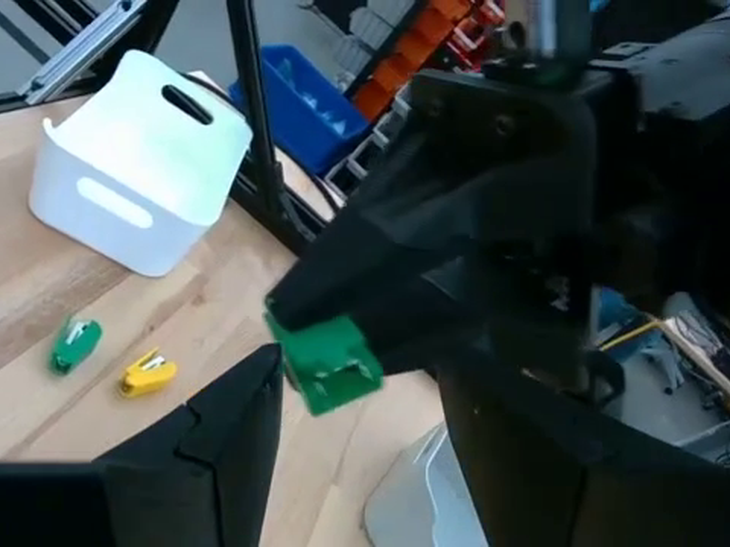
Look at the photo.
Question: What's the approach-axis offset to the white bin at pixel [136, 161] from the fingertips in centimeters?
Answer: 39.4 centimeters

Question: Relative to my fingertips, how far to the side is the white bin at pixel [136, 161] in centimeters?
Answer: left: 18.4 centimeters

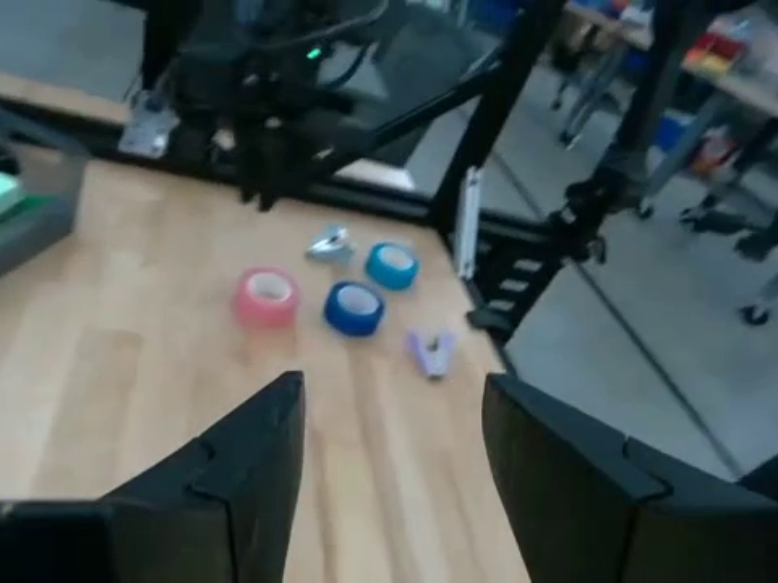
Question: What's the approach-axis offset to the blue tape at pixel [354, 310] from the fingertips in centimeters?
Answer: 39.6 centimeters

